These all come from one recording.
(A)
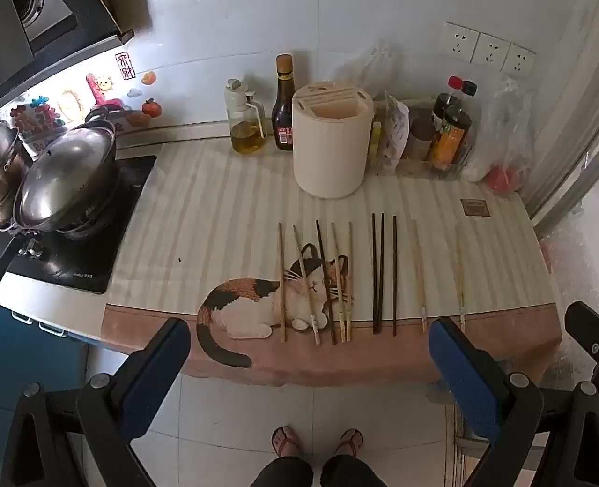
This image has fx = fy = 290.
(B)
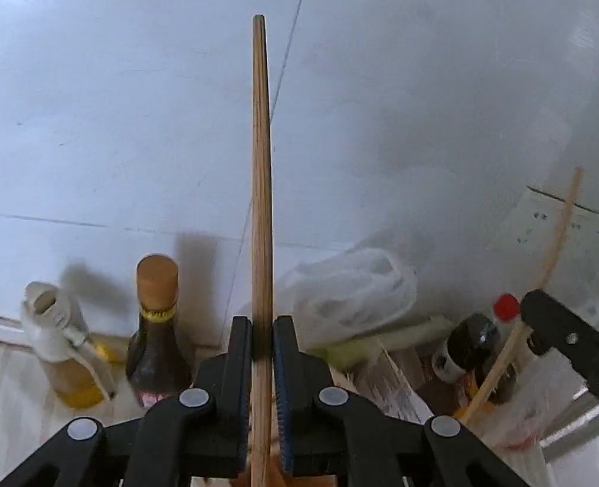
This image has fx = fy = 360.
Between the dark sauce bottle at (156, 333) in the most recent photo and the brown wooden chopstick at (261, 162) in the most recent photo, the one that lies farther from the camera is the dark sauce bottle.
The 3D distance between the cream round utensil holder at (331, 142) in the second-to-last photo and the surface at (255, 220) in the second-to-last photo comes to 21.0 centimeters.
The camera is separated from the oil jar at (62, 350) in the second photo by 25.1 centimeters.
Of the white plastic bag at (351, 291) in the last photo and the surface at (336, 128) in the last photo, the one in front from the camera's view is the surface at (336, 128) in the last photo.
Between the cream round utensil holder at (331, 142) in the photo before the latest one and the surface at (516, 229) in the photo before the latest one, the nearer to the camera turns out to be the cream round utensil holder at (331, 142) in the photo before the latest one.
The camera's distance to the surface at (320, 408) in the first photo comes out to 107.3 centimeters.
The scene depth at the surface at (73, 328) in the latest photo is 25.0 centimeters.
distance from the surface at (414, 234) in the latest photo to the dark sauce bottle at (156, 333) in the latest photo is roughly 24.1 centimeters
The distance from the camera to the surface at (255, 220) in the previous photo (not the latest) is 52.4 centimeters.
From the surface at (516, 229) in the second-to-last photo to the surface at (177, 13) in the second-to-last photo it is 87.3 centimeters.
